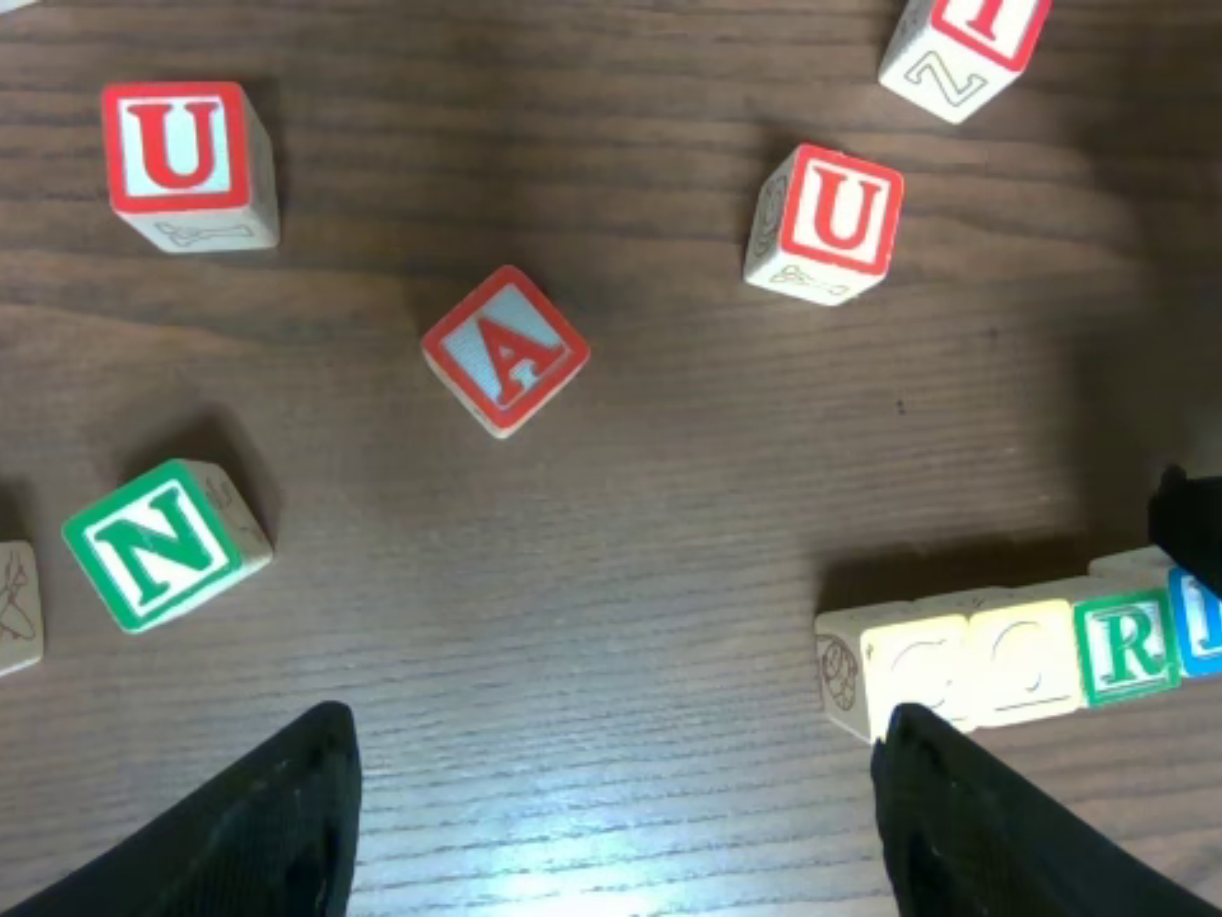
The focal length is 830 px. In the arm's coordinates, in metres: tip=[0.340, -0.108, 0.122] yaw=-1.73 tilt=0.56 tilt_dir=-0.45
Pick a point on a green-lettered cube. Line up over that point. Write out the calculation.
Green-lettered cube: at (166, 543)
Going straight down, the gripper lands at: (519, 623)
Error right in the picture ≈ -0.080 m
Error up in the picture ≈ 0.021 m
Picture right, in the arm's axes = (cos(yaw), sin(yaw)) = (cos(-1.73), sin(-1.73)) = (-0.159, -0.987)
Picture up, in the arm's axes = (-sin(yaw), cos(yaw)) = (0.987, -0.159)
Move = error right × picture right + error up × picture up = -0.080 × (-0.159, -0.987) + 0.021 × (0.987, -0.159) = (0.033, 0.076) m
New position = tip + move = (0.340, -0.108) + (0.033, 0.076) = (0.373, -0.032) m
Length of the move = √(0.033² + 0.076²) = 0.083 m
Lined up before moving (within 0.02 m)? 0.083 ≥ 0.02, so no
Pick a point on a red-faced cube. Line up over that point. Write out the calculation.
Red-faced cube: at (189, 143)
Going straight down, the gripper lands at: (519, 623)
Error right in the picture ≈ -0.080 m
Error up in the picture ≈ 0.111 m
Picture right, in the arm's axes = (cos(yaw), sin(yaw)) = (cos(-1.73), sin(-1.73)) = (-0.159, -0.987)
Picture up, in the arm's axes = (-sin(yaw), cos(yaw)) = (0.987, -0.159)
Move = error right × picture right + error up × picture up = -0.080 × (-0.159, -0.987) + 0.111 × (0.987, -0.159) = (0.122, 0.061) m
New position = tip + move = (0.340, -0.108) + (0.122, 0.061) = (0.462, -0.047) m
Length of the move = √(0.122² + 0.061²) = 0.136 m
Lined up before moving (within 0.02 m)? 0.136 ≥ 0.02, so no
